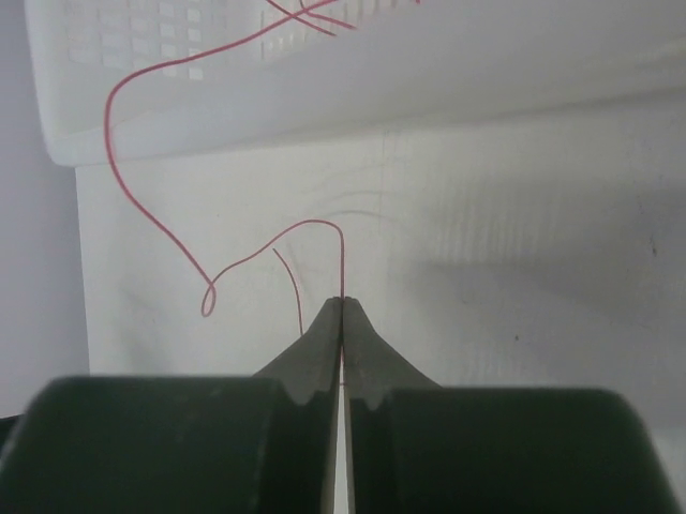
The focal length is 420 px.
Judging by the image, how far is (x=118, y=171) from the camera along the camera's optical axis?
0.464m

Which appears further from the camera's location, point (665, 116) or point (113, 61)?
point (113, 61)

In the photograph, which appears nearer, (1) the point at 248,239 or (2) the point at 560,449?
(2) the point at 560,449

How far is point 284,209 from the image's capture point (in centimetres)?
25.5

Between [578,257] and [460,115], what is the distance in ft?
0.235

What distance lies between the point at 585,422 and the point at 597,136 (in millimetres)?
132

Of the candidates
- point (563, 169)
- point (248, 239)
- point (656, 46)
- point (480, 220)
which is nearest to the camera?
point (656, 46)

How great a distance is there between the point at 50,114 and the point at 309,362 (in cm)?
20.2

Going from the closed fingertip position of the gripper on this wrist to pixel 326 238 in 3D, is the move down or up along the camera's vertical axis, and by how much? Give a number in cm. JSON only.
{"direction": "up", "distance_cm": 2.9}

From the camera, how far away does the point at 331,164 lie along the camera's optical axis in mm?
222

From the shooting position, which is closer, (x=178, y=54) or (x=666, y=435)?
(x=666, y=435)

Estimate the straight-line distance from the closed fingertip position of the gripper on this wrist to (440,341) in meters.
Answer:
0.056

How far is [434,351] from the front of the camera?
0.186 metres

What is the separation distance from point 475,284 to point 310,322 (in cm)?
11.1

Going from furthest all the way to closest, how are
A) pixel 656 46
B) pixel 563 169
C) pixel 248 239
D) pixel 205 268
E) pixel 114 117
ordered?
pixel 205 268 > pixel 248 239 > pixel 114 117 > pixel 563 169 > pixel 656 46

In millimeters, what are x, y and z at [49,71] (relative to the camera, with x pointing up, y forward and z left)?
(92, 201, 149)

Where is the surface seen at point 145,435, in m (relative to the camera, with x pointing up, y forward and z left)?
(-0.013, 0.030, 0.015)

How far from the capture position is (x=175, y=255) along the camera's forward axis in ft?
1.230

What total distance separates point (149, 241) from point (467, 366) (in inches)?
14.02

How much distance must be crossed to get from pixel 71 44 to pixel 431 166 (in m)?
0.189

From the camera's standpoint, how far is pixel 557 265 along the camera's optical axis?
0.146m

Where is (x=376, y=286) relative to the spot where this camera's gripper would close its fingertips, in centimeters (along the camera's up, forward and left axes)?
(0.4, 5.8, -1.5)

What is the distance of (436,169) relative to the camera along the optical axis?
0.583 feet

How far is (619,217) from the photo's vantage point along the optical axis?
133mm

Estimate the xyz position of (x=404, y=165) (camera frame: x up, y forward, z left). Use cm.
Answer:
(4.2, 18.9, -2.5)

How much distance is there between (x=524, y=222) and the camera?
154 mm

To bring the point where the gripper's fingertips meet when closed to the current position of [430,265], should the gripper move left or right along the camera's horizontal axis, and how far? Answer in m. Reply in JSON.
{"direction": "right", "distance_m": 0.037}
